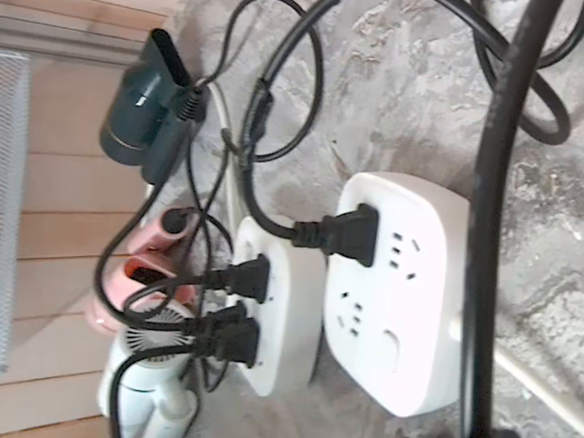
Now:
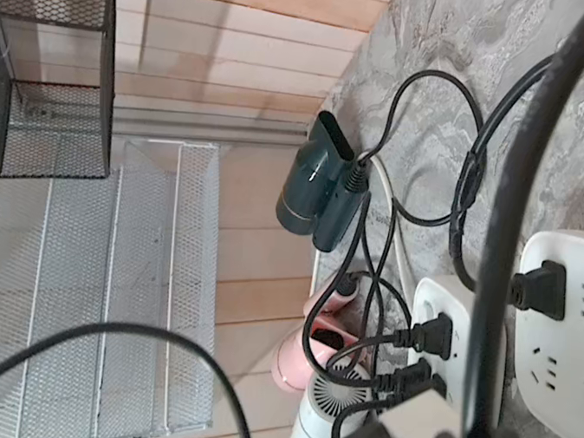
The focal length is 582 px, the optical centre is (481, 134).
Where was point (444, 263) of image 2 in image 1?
[272, 202]
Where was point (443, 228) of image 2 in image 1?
[274, 164]
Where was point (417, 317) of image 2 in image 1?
[237, 257]
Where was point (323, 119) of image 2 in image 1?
[156, 37]
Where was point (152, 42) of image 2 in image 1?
out of view
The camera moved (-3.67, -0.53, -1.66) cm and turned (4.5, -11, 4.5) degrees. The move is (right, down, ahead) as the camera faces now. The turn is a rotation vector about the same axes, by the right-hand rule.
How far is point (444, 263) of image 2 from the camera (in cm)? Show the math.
In image 1: (272, 202)
Lens distortion: small, but non-square pixels can throw off triangulation
Depth by eye ~ 49.4 cm
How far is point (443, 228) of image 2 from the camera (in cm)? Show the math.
In image 1: (274, 164)
Lens distortion: small, but non-square pixels can throw off triangulation
Depth by eye ~ 50.2 cm
